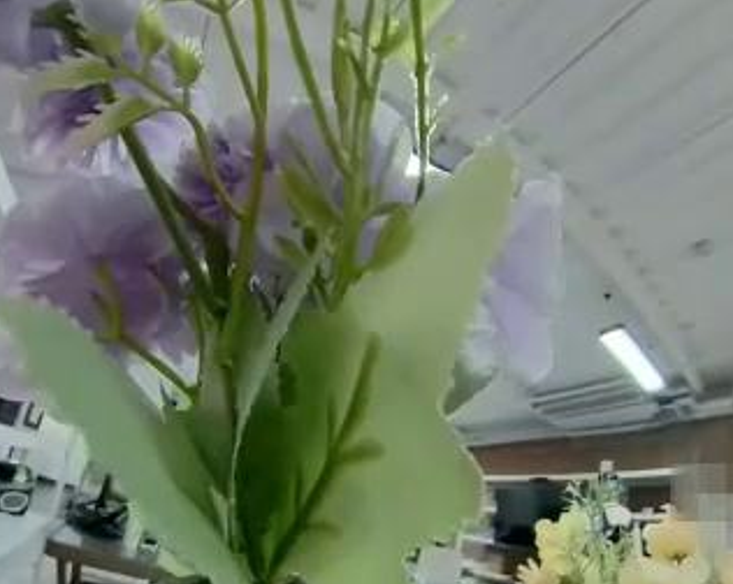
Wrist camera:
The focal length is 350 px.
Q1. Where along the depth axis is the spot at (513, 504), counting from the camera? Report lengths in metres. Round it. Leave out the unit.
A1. 4.1

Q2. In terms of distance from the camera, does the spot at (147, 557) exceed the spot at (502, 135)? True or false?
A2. false

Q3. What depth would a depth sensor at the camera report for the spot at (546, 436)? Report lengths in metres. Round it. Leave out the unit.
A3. 4.7

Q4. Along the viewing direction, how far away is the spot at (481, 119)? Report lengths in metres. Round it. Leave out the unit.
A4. 1.8

